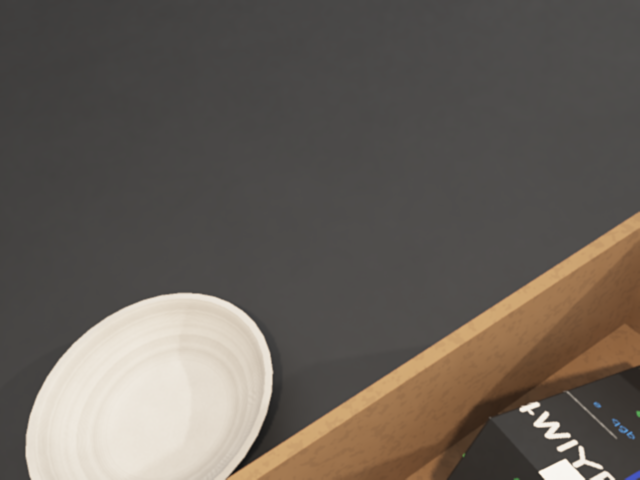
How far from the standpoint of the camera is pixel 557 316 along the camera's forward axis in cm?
19.8

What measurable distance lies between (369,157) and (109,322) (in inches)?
7.32

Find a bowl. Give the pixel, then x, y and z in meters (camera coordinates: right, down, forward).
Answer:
(154, 395), at (-0.077, 0.073, 0.259)

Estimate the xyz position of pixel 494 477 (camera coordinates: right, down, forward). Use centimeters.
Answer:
(4.5, 6.1, 14.3)

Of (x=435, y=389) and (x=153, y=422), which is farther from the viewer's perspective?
(x=153, y=422)

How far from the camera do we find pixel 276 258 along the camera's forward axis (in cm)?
31.1

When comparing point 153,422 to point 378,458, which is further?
point 153,422

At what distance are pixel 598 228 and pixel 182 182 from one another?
0.254 metres

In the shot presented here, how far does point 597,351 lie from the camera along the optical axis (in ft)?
0.781

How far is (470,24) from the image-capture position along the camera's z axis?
1.478ft

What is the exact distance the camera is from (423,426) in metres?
0.193

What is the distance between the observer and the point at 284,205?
1.115 ft

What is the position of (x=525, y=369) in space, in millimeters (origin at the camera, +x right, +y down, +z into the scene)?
(79, 50, 213)

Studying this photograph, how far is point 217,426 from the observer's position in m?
0.243

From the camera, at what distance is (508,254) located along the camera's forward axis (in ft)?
0.936

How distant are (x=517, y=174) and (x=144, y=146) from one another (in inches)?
10.32

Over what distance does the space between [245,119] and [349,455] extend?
0.292 m

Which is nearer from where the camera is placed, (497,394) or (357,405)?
(357,405)
